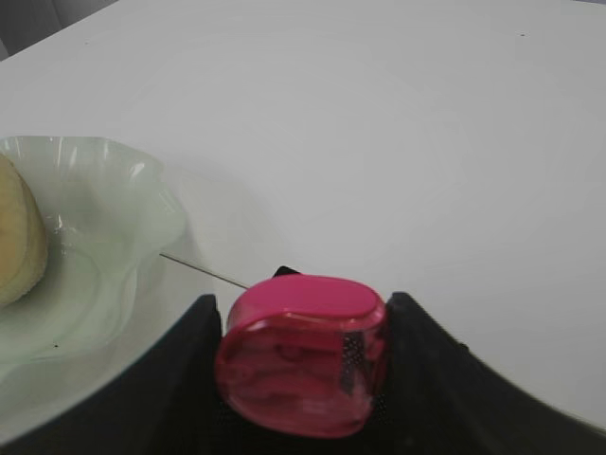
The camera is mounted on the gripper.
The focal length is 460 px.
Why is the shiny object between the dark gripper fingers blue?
It isn't blue; the object between the fingers is pinkish red.
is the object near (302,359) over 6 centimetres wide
no
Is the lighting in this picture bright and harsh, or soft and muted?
The lighting is soft and muted.
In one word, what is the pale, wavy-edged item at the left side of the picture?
Bowl
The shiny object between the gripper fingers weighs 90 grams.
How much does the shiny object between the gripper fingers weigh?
90 grams
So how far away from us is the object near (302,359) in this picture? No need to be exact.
10 centimetres
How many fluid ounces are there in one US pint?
16 fluid ounces
